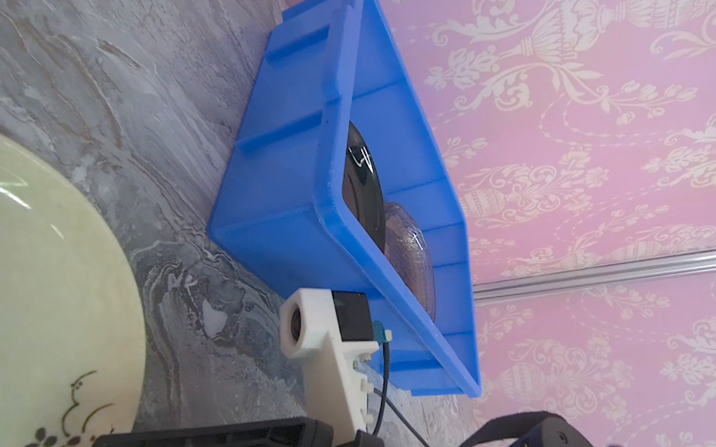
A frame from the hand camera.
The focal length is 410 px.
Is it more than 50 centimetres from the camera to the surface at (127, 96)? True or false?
false
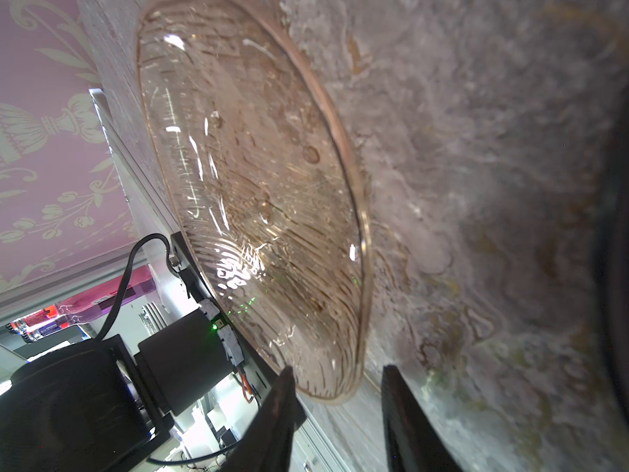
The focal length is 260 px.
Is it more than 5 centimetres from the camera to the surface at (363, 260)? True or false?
true
